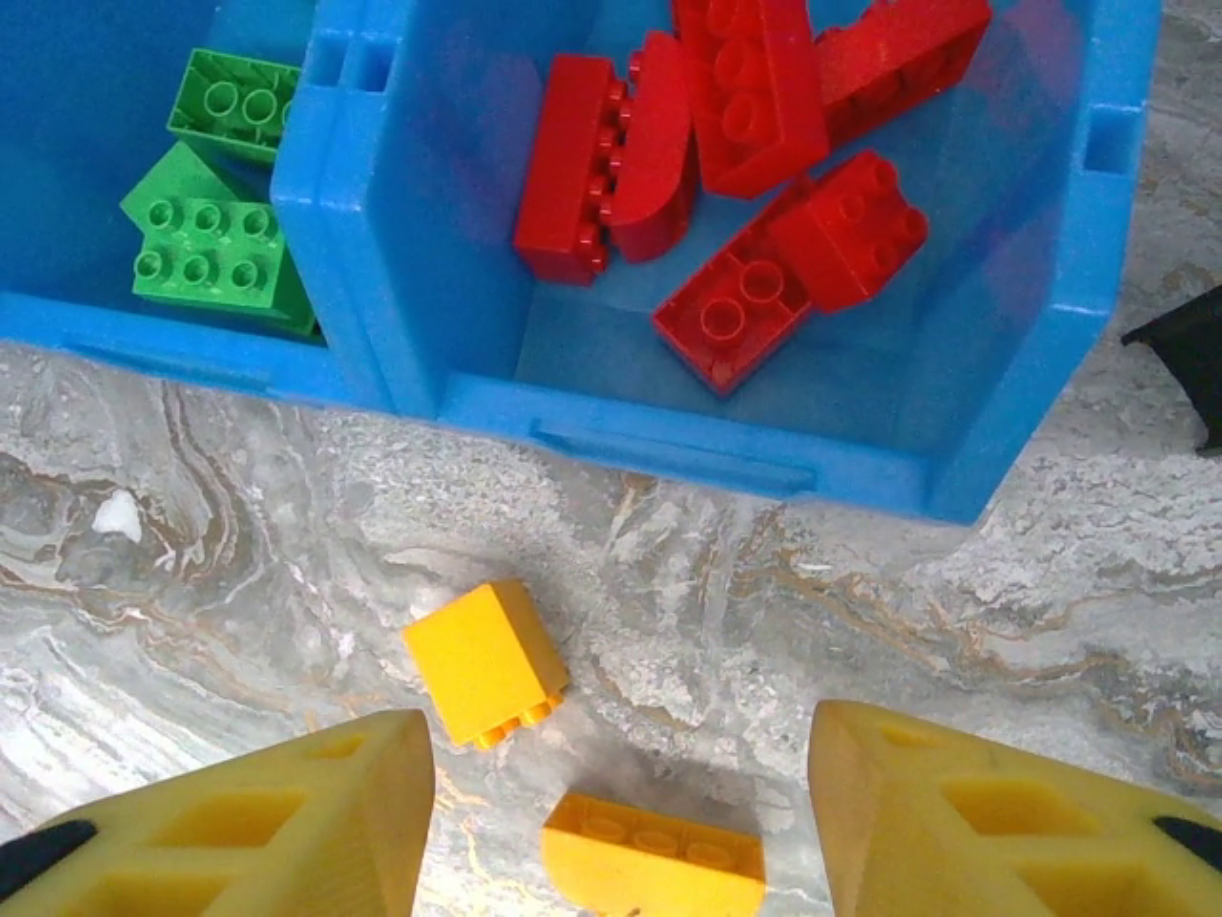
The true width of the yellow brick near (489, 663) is 3.9cm.
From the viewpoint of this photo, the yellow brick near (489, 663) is 21.8cm away.
